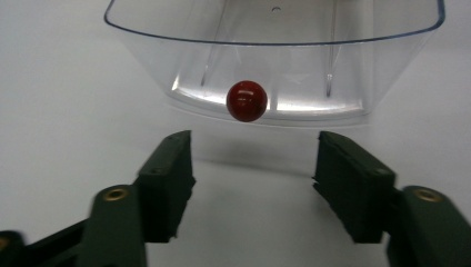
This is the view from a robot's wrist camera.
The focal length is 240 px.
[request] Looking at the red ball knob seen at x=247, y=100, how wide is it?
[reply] 0.7 inches
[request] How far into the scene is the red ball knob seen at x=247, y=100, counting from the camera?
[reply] 3.7 inches
